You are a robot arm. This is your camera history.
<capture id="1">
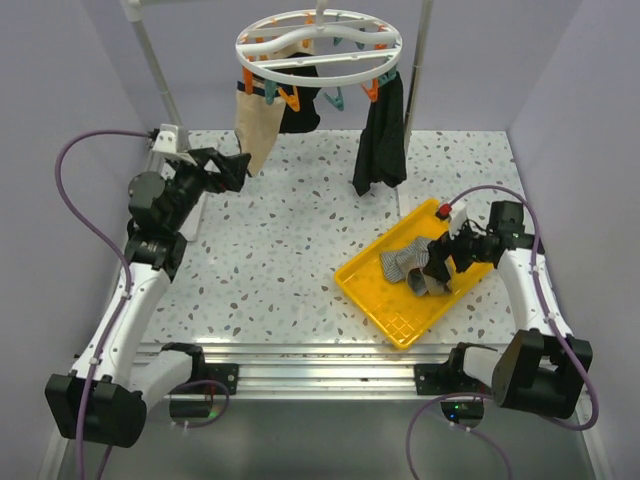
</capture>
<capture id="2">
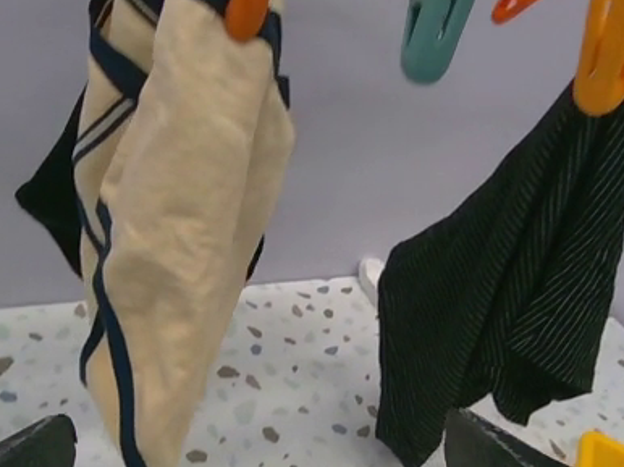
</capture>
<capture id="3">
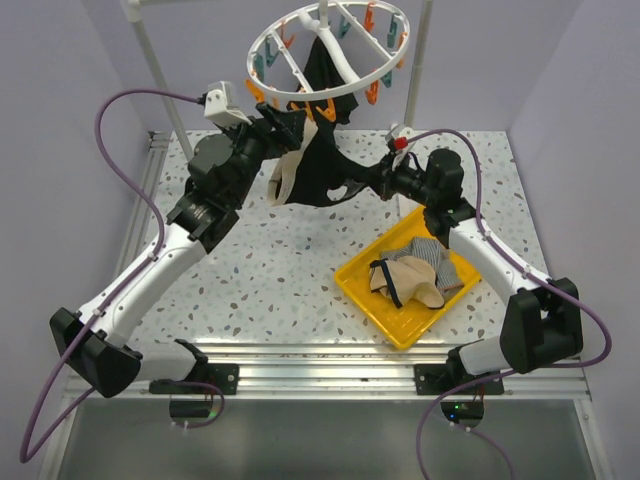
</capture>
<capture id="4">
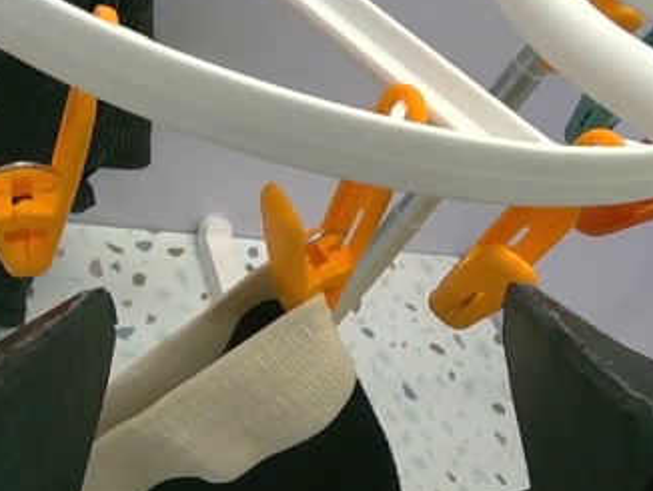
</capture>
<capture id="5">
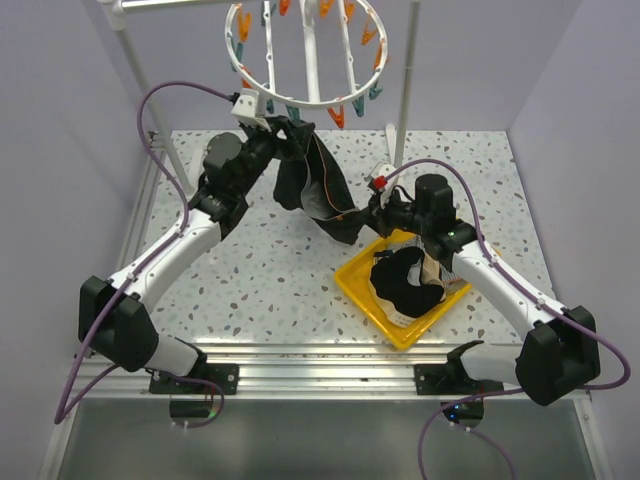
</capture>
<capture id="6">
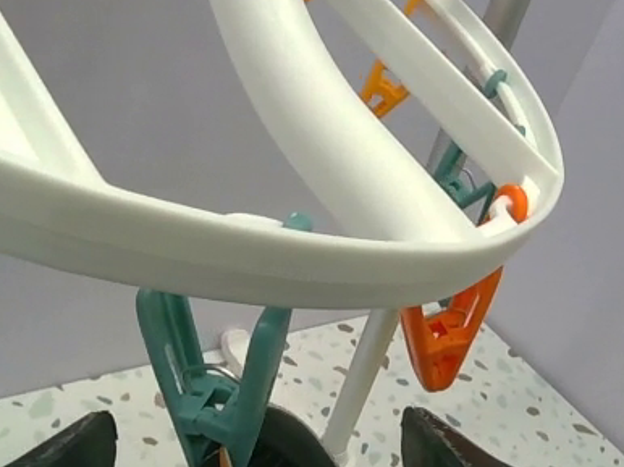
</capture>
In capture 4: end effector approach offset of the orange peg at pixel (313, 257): 38 mm
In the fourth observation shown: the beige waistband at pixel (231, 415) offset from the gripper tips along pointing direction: 13 mm
